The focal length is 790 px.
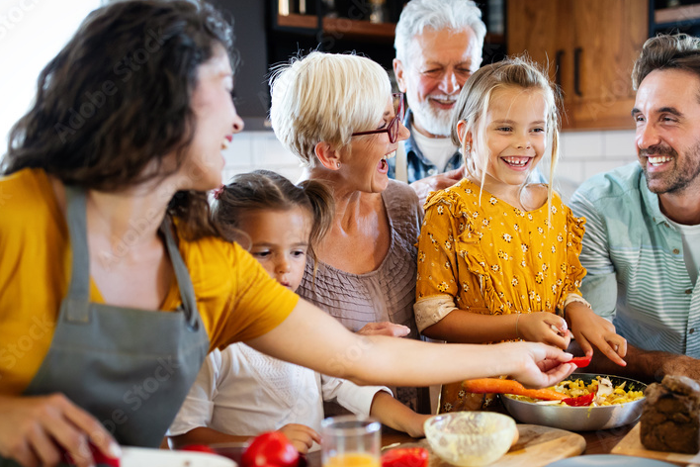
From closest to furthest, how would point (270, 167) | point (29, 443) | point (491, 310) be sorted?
point (29, 443)
point (491, 310)
point (270, 167)

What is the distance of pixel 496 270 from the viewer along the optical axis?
2.12m

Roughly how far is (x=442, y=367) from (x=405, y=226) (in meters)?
0.82

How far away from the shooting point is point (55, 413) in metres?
1.05

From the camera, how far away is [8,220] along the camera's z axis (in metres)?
1.20

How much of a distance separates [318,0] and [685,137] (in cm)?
183

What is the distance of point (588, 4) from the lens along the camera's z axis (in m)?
3.96

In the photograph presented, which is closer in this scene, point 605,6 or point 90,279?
point 90,279

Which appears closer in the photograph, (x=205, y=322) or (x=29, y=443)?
(x=29, y=443)

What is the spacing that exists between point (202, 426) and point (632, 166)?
5.61ft

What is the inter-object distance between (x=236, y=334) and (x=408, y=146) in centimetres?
194

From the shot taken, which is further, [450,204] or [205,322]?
[450,204]

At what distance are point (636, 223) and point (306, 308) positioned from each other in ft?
4.53

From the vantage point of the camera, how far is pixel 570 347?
2206 mm

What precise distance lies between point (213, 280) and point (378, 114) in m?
0.89

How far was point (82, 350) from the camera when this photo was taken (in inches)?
47.2

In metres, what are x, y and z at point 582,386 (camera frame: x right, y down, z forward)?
(0.55, 0.36, 1.83)

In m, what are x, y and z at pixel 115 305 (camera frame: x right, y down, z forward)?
(-0.37, 0.11, 1.26)

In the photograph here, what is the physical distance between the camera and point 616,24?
12.6 ft

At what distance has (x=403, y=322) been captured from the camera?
7.20 ft

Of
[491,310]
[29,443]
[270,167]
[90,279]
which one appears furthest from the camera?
[270,167]

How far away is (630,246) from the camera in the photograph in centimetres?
243

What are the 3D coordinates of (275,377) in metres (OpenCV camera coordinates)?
(-0.17, 0.34, 1.84)
